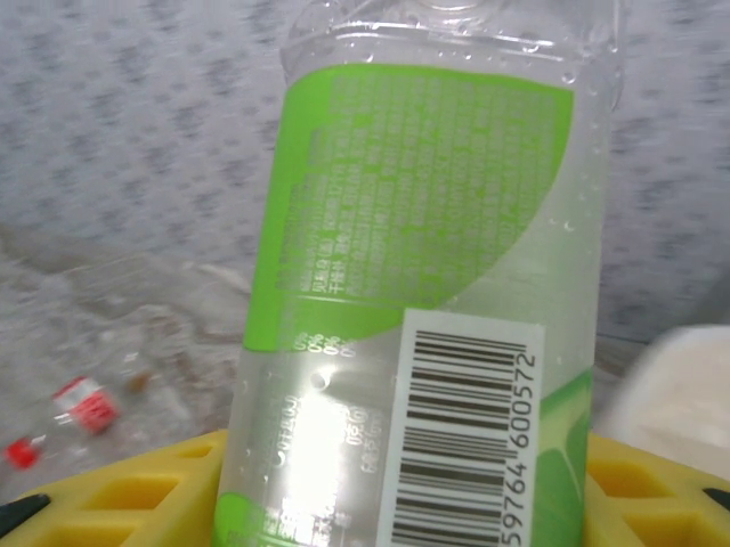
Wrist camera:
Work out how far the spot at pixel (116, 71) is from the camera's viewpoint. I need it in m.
0.544 m
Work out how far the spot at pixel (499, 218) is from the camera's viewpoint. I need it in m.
0.059 m
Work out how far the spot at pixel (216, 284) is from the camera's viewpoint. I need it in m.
0.683 m
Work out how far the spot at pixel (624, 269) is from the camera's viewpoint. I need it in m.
0.593 m
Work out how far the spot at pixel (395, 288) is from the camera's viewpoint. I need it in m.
0.057 m
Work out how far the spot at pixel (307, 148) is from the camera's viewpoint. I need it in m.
0.064 m
